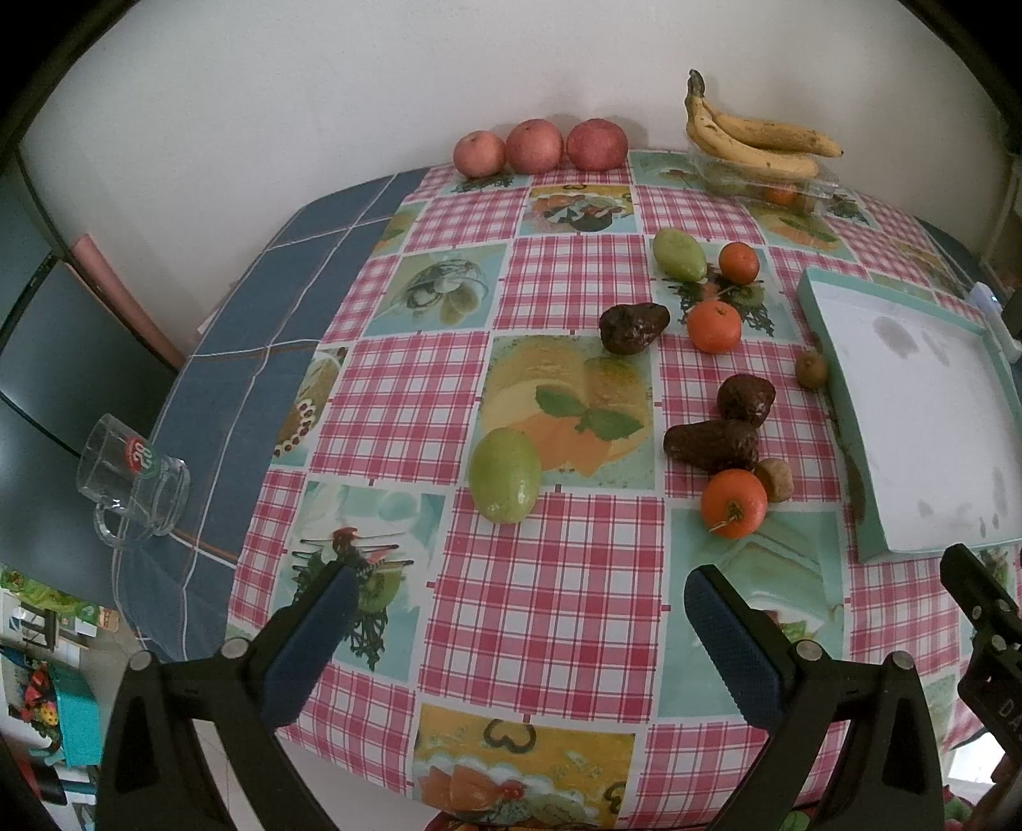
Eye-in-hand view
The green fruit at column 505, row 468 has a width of 38 mm.
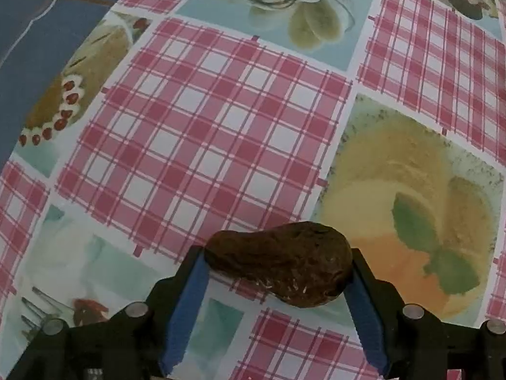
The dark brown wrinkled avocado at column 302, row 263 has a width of 28 mm.
